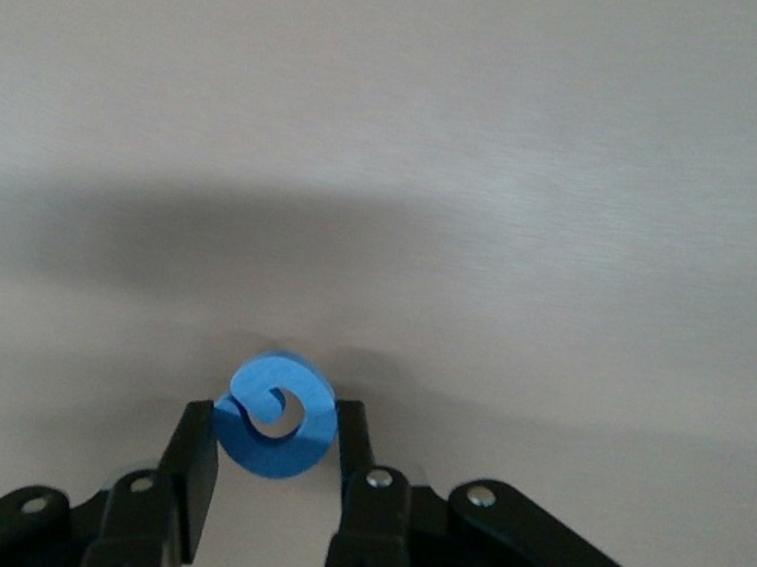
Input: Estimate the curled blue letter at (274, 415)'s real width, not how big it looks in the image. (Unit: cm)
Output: roughly 3.2 centimetres
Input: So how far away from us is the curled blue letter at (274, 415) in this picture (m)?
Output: About 0.152 metres from the camera.
